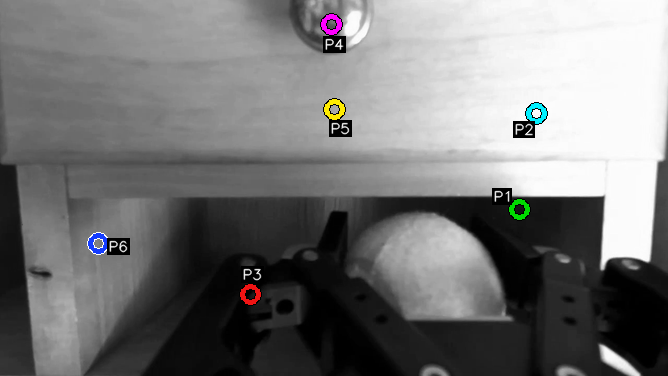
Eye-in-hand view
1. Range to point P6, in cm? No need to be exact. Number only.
15
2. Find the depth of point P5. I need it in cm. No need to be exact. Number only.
11
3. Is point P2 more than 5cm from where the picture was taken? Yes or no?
yes
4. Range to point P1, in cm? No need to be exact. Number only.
21
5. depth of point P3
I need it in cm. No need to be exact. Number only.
11
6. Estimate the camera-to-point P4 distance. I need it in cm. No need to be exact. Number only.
10
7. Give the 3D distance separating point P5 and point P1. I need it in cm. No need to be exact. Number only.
14
